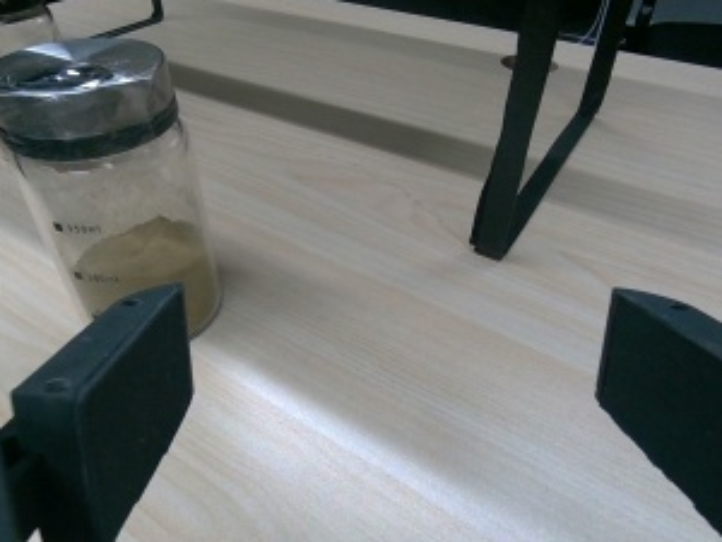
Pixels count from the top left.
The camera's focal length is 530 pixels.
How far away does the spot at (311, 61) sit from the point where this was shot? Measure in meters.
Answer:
About 0.472 m from the camera.
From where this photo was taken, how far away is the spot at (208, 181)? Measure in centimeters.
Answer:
31.0 cm.
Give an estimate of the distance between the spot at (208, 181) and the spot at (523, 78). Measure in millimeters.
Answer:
Around 191 mm, point to point.
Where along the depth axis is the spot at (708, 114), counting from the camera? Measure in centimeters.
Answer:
37.5 cm, roughly.
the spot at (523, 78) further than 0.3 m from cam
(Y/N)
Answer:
N
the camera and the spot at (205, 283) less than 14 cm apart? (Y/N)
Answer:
N
